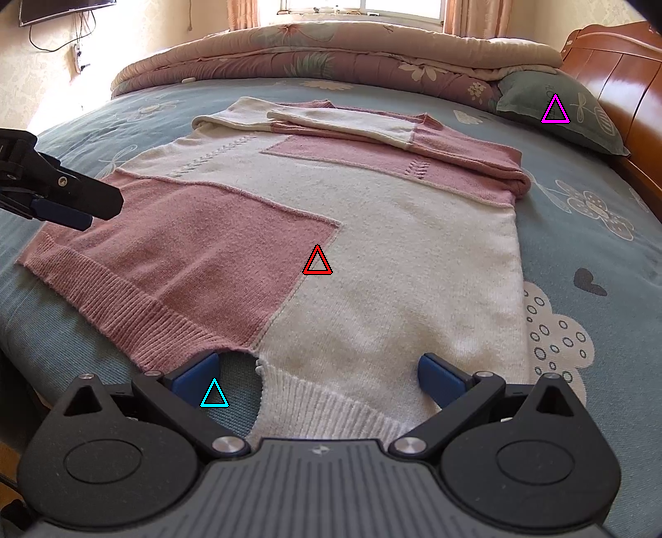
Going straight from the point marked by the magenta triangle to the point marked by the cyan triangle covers 93.8 centimeters.
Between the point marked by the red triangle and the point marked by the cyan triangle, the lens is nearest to the point marked by the cyan triangle.
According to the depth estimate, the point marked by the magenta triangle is 53.6 centimeters from the camera.
